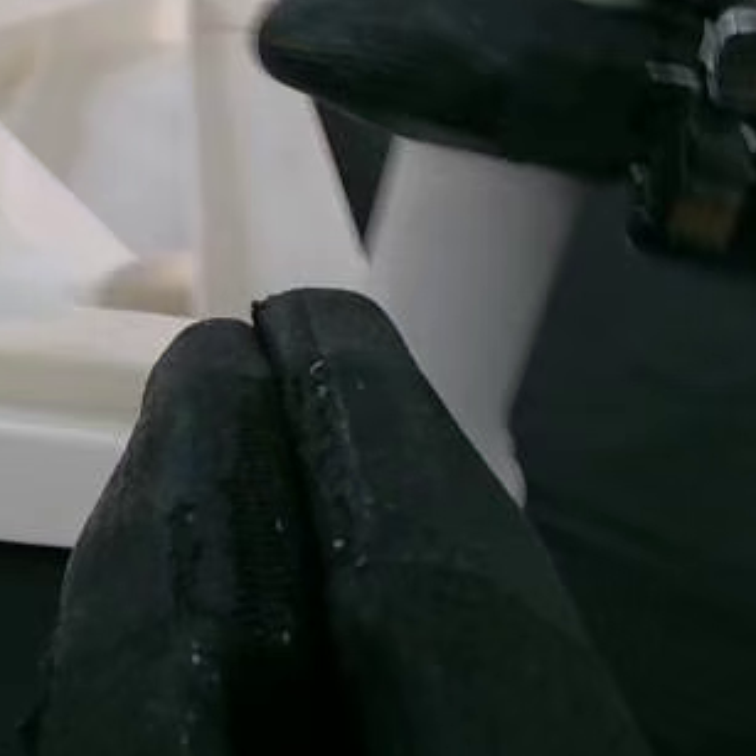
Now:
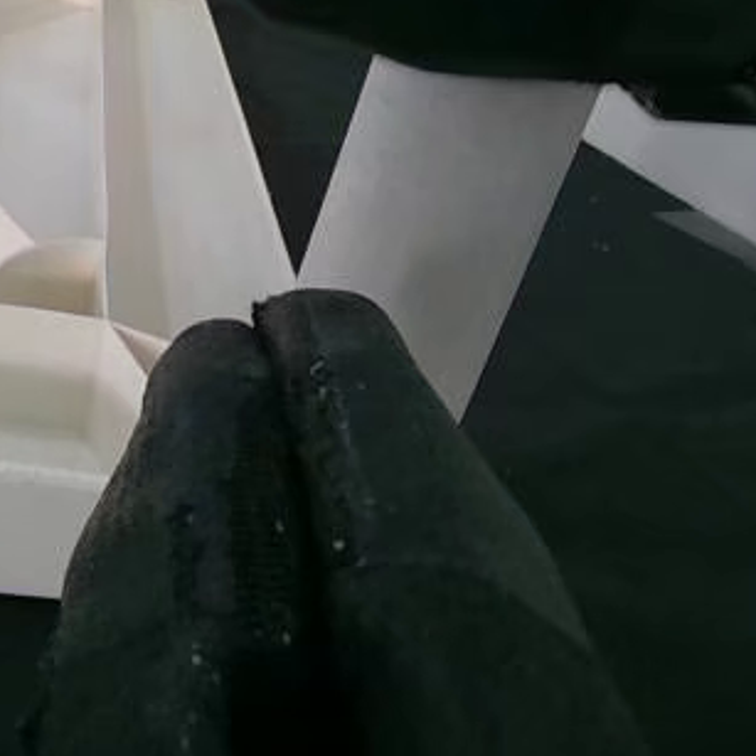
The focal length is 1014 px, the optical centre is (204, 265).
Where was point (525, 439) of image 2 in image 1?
[601, 436]
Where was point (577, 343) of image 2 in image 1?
[661, 346]
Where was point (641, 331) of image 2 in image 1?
[730, 333]
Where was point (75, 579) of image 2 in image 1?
on the gripper
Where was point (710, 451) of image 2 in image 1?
out of view
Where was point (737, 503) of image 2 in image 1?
out of view
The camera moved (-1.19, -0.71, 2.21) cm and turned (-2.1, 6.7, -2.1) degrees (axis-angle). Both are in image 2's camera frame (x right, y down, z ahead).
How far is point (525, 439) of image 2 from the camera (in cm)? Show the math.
Same point in image 1: (601, 436)
Lens distortion: small
With the camera's turn undone = (601, 436) rotated by (2.1, -6.7, 2.1) degrees = (462, 404)
Disparity in x = 462 - 525 = -63 px
Pixels from centre = 462 - 204 = 258 px
Depth = (focal length × move right - pixels from centre × move ahead) / disparity = (1014 × (-1.19) - 258 × 2.21) / (-63) = (-1206.66 - 570.18) / (-63) = -1776.84 / (-63) = 28.2 cm
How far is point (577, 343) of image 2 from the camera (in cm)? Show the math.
Same point in image 1: (661, 346)
Lens distortion: small
With the camera's turn undone = (661, 346) rotated by (2.1, -6.7, 2.1) degrees = (522, 320)
Disparity in x = 522 - 577 = -55 px
Pixels from centre = 522 - 204 = 318 px
Depth = (focal length × move right - pixels from centre × move ahead) / disparity = (1014 × (-1.19) - 318 × 2.21) / (-55) = (-1206.66 - 702.78) / (-55) = -1909.44 / (-55) = 34.7 cm
